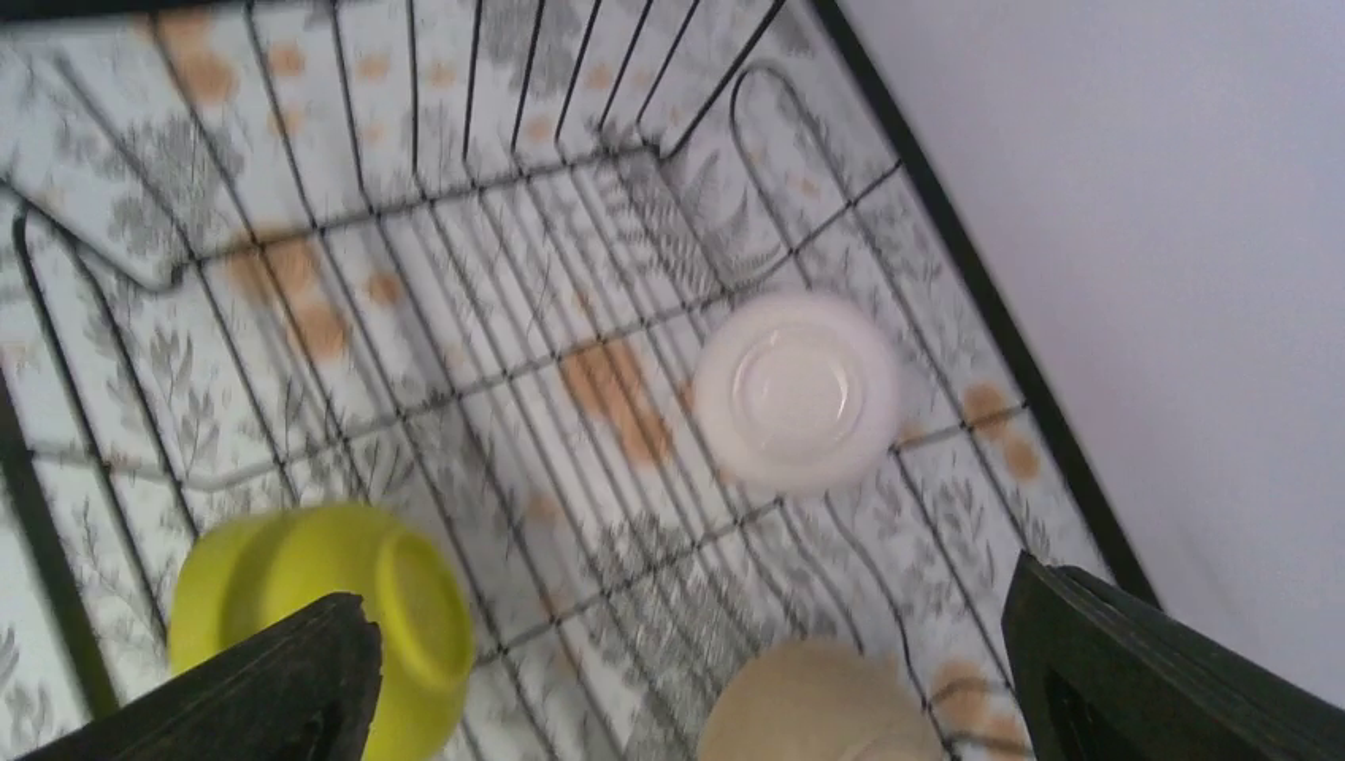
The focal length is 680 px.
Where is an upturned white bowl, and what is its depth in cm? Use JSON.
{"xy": [795, 389], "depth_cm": 31.4}
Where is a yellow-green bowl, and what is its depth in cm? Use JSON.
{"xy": [314, 555], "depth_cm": 20.8}
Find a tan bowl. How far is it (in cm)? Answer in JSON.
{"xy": [819, 706], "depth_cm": 28.3}
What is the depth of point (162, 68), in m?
0.34
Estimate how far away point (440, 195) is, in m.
0.37
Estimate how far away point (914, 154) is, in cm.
28.5
